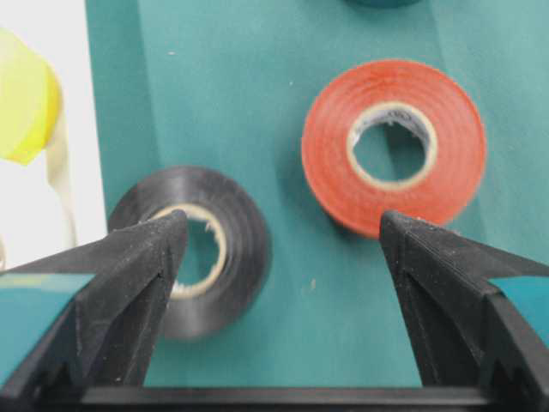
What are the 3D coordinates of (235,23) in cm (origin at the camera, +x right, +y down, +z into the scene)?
(-1.5, -8.5, 26.1)

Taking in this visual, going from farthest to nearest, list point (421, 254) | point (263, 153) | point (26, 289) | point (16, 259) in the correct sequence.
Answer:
point (263, 153) > point (16, 259) > point (421, 254) > point (26, 289)

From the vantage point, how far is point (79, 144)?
0.21 metres

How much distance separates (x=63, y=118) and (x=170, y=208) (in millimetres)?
75

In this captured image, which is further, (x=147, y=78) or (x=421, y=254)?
(x=147, y=78)

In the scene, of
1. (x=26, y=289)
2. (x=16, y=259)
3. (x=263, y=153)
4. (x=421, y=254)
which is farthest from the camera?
(x=263, y=153)

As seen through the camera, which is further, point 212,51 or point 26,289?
point 212,51

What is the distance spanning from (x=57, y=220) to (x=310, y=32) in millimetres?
141

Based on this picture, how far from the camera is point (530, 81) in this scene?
0.24m

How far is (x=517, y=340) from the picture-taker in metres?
0.07

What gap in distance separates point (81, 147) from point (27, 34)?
9.8cm

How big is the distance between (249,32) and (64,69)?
0.298 feet

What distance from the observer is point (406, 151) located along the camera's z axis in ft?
0.78

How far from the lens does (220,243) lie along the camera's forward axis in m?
0.22

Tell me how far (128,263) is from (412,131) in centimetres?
16.8

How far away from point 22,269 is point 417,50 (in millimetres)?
206

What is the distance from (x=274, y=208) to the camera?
24.1 cm

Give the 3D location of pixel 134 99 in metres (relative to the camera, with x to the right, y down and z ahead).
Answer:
(-0.063, -0.049, 0.260)

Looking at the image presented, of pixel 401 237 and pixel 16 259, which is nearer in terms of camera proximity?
pixel 401 237

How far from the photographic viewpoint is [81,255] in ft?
0.34

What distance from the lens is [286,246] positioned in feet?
0.78

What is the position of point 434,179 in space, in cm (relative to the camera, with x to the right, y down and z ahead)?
(6.6, -0.9, 21.5)

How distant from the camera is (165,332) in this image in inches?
8.59
